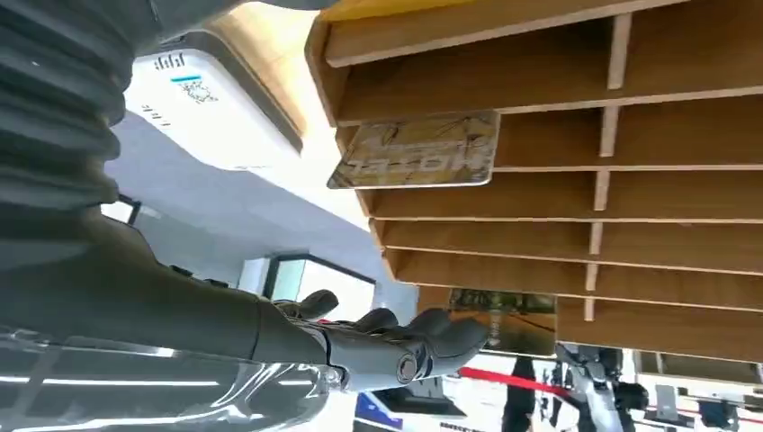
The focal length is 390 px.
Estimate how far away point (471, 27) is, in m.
0.127
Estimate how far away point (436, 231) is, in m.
0.208
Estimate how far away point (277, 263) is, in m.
3.777
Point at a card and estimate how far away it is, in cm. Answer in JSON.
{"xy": [417, 148], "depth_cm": 13.9}
